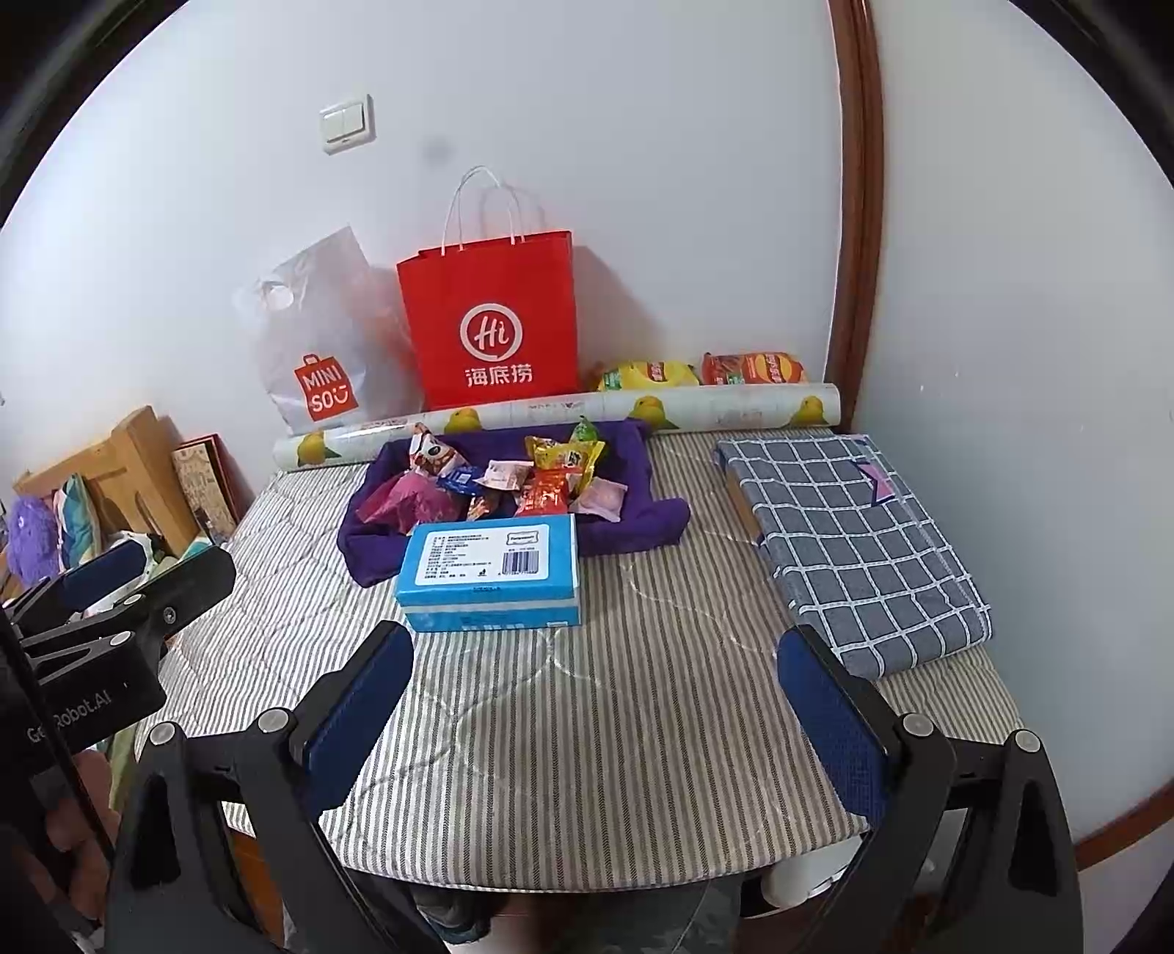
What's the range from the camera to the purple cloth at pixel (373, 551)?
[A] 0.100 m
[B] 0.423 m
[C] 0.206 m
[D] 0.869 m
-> B
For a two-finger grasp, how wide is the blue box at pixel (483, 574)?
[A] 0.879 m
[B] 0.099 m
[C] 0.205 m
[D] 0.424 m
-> B
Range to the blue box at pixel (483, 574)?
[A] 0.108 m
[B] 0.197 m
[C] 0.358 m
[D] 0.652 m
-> C
